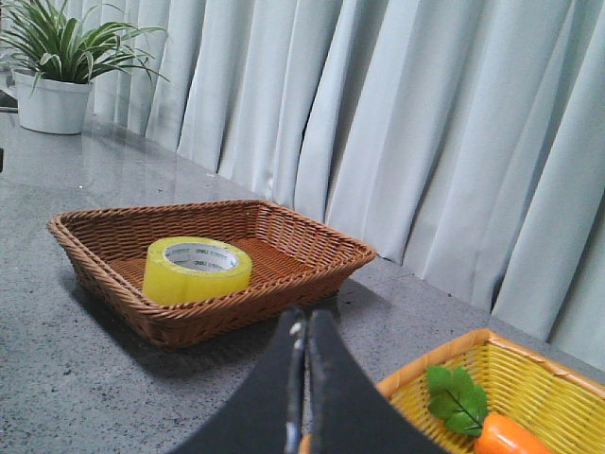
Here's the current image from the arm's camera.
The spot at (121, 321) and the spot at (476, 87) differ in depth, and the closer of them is the spot at (121, 321).
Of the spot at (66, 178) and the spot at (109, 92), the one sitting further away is the spot at (109, 92).
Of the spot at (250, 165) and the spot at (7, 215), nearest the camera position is the spot at (7, 215).
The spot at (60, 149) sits 40.0 in from the camera.
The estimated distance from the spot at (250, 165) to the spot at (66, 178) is 14.3 in.
